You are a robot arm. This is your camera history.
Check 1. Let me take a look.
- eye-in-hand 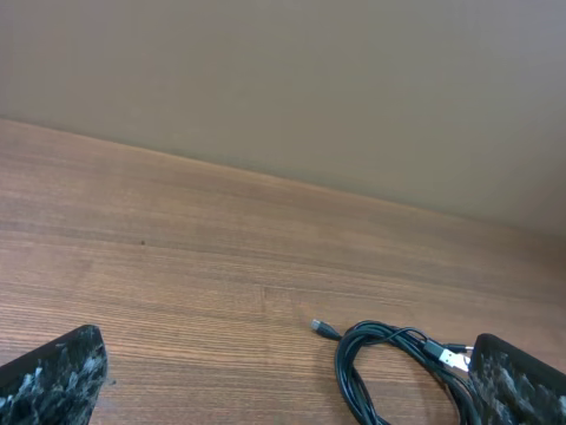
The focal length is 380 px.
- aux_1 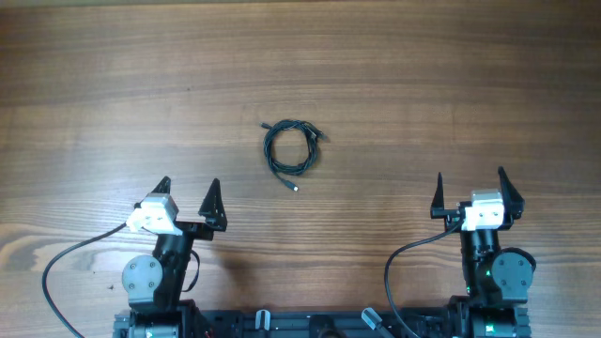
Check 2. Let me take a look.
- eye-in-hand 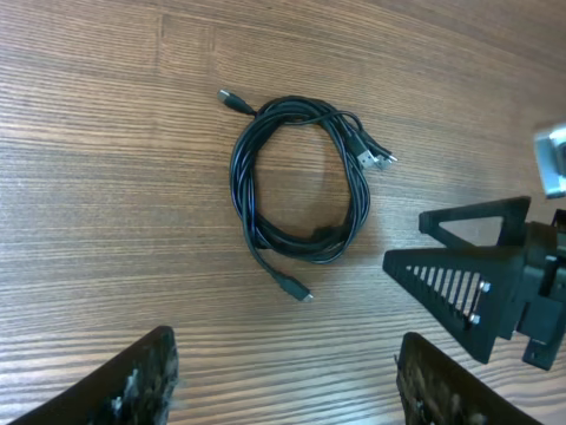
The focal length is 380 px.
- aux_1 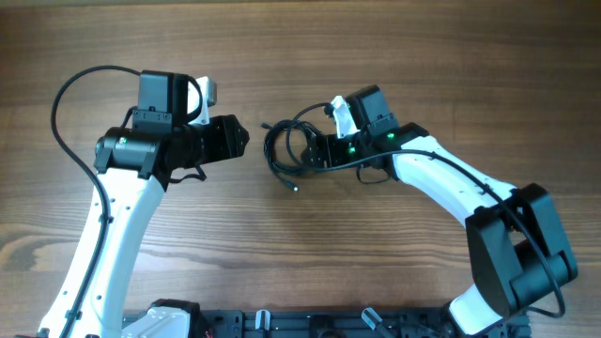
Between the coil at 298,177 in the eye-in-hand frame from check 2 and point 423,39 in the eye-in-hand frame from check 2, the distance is 18.9 centimetres.
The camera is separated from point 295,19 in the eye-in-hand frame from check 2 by 30.8 centimetres.
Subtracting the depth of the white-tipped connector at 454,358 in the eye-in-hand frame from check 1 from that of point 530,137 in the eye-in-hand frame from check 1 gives 30.3 centimetres.
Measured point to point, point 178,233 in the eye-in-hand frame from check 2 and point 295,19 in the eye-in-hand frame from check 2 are 19.3 centimetres apart.
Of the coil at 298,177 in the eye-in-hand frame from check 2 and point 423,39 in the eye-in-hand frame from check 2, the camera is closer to the coil at 298,177 in the eye-in-hand frame from check 2.
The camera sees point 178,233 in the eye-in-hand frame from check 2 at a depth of 27.8 centimetres.
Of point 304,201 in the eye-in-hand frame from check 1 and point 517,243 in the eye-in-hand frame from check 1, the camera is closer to point 304,201 in the eye-in-hand frame from check 1.
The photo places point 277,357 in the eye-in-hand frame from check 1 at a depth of 31.7 centimetres.
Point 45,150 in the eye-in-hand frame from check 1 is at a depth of 50.3 centimetres.
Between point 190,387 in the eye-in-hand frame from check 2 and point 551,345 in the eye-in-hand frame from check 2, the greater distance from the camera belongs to point 190,387 in the eye-in-hand frame from check 2.
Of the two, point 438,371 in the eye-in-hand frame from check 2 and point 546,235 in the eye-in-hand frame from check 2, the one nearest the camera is point 438,371 in the eye-in-hand frame from check 2.
